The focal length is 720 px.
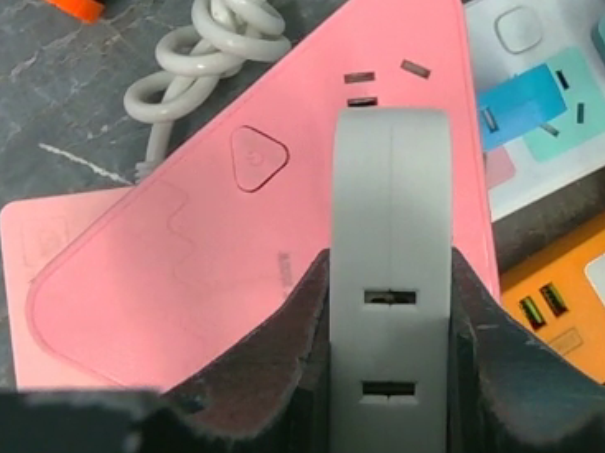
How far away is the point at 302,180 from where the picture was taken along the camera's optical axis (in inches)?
6.98

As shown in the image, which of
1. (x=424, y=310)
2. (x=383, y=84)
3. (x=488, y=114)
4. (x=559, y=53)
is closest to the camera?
(x=424, y=310)

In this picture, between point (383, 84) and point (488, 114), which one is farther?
point (488, 114)

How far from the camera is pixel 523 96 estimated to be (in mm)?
200

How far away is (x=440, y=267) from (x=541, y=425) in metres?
0.039

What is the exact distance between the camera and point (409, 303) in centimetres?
9.8

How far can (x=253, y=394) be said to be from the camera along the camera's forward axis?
80 mm

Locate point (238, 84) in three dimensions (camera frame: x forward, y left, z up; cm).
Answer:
(29.9, 2.6, 5.9)

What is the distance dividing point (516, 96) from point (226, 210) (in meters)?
0.090

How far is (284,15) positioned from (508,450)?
0.259 metres

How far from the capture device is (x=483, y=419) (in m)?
0.076

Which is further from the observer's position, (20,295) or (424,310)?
(20,295)

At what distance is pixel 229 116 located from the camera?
0.178 metres

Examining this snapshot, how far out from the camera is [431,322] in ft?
0.321

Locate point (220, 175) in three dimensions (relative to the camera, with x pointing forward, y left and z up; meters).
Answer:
(0.179, 0.019, 0.013)

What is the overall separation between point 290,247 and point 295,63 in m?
0.045

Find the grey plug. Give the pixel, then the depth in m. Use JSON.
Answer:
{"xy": [389, 210], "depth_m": 0.097}

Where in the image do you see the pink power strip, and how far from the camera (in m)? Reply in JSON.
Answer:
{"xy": [220, 259], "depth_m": 0.179}

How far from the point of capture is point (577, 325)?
25.6 centimetres
